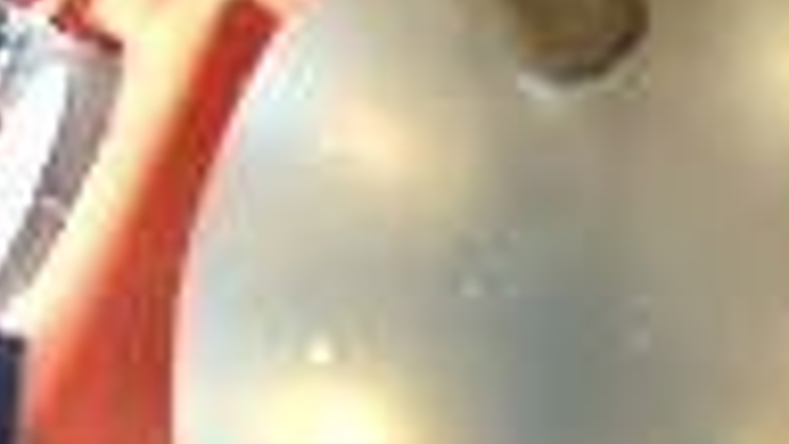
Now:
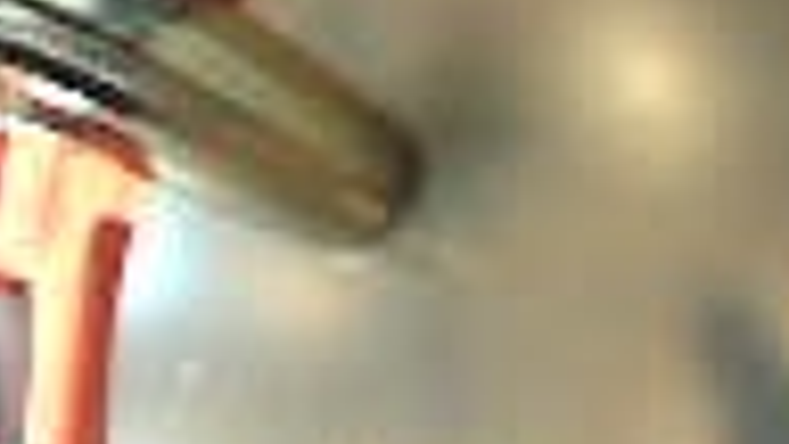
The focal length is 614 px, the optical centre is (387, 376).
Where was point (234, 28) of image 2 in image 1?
out of view
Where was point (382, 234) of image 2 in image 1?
[588, 73]
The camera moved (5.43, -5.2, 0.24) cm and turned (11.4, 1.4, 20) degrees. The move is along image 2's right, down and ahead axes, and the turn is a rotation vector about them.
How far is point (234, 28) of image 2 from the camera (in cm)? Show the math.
In image 1: out of view, so can't triangulate
Depth by eye ≈ 25.9 cm
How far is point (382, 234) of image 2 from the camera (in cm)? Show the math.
In image 1: (588, 73)
Lens distortion: too large to triangulate
Depth by eye ≈ 36.1 cm
